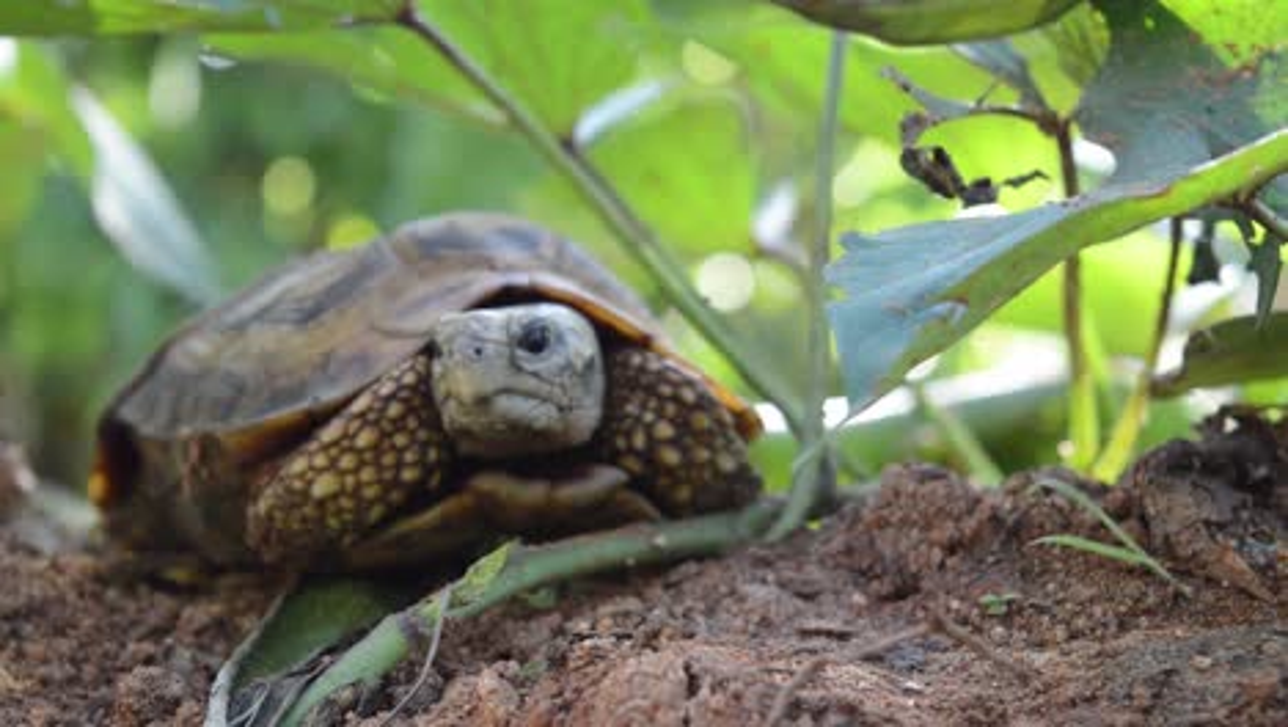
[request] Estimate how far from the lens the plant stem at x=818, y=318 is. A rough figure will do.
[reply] 58 cm
